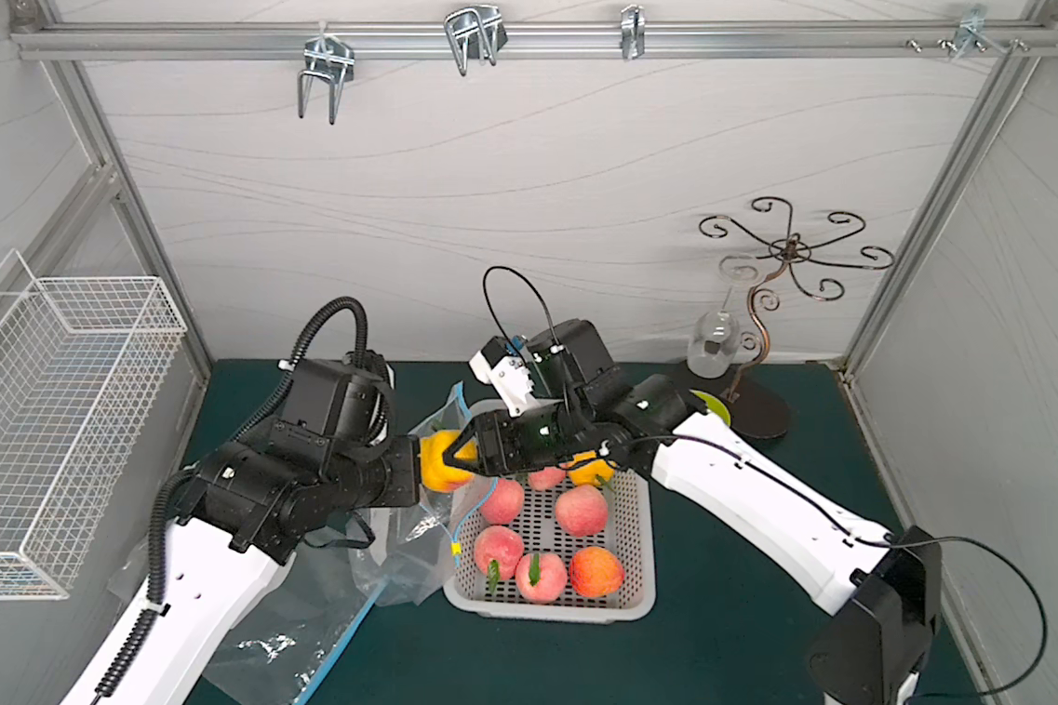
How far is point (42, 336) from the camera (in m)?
0.786
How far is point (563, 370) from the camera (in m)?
0.628
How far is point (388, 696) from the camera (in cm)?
86.7
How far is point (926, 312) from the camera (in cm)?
107.9
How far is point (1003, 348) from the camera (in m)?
0.900
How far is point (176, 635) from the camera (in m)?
0.420
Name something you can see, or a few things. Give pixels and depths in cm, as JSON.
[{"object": "orange red peach front", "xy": [595, 572], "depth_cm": 90.3}, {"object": "aluminium top rail", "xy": [1013, 38], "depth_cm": 80.9}, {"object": "metal hook", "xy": [970, 35], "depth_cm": 78.0}, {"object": "brown metal hook stand", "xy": [756, 411], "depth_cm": 114.1}]
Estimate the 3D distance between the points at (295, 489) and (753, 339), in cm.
82.6
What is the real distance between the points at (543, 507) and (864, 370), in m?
0.676
